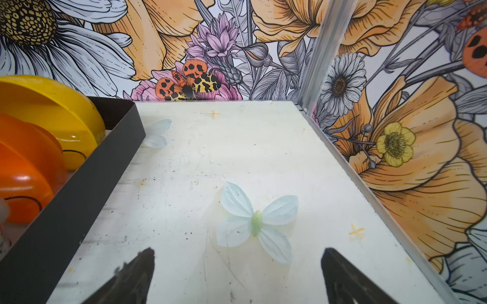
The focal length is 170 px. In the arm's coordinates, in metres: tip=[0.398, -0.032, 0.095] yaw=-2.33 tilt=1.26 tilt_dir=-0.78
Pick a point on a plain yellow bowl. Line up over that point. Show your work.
Plain yellow bowl: pixel (59, 103)
Where the gripper would land: (230, 294)
Error right in the picture ≈ -0.176 m
Error up in the picture ≈ 0.127 m
Picture right, in the arm's axes = (cos(yaw), sin(yaw)) = (cos(-2.33), sin(-2.33)) = (-0.688, -0.725)
Picture up, in the arm's axes = (-sin(yaw), cos(yaw)) = (0.725, -0.688)
Move = error right × picture right + error up × picture up = -0.176 × (-0.688, -0.725) + 0.127 × (0.725, -0.688) = (0.213, 0.040) m
New position = tip + move = (0.398, -0.032) + (0.213, 0.040) = (0.611, 0.008) m
Distance to move = √(0.213² + 0.040²) = 0.217 m
Lined up already (within 0.02 m)? 0.217 ≥ 0.02, so no
